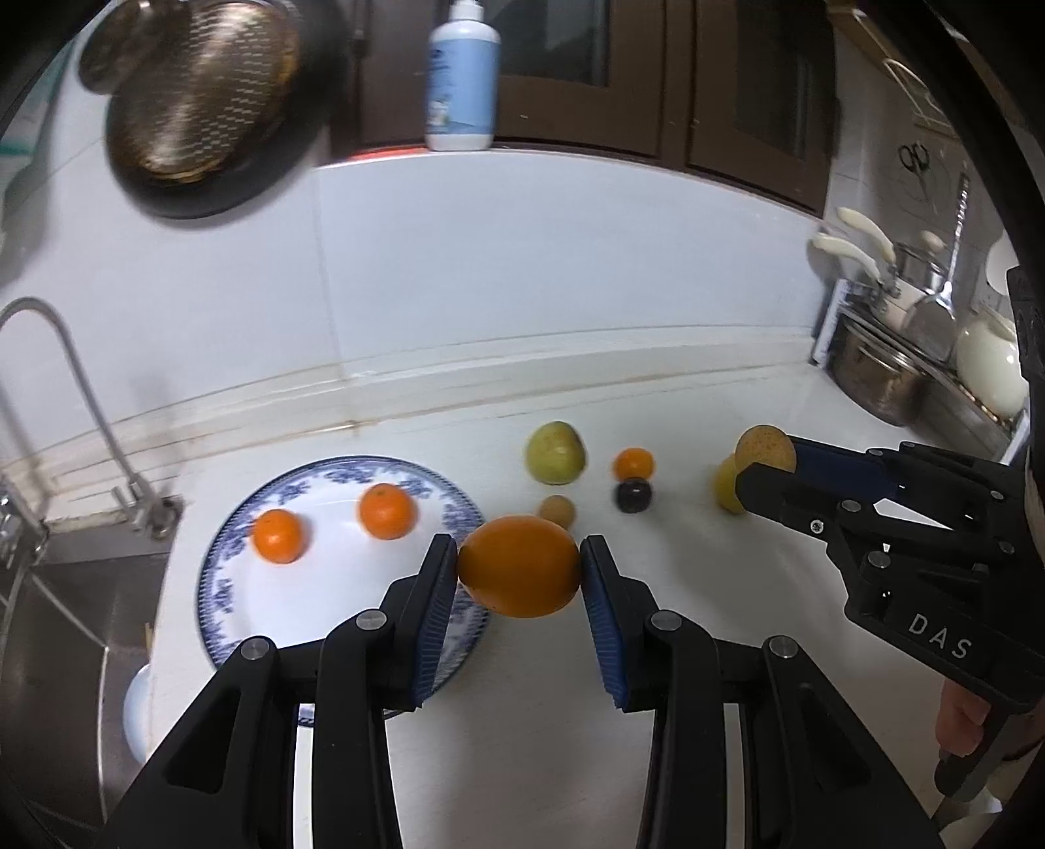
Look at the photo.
Query: Q: distance between the dark wrinkled fruit seen at (x=633, y=494) and the large yellow-green fruit seen at (x=556, y=458)? A rough figure will do.
Result: 6 centimeters
Query: how wide would u say the large yellow-green fruit seen at (x=556, y=458) is
A rough figure will do.
Result: 5 centimeters
Query: Quick one: the dark wrinkled fruit seen at (x=633, y=494) or the blue-patterned white plate, which is farther out from the camera?
Result: the dark wrinkled fruit
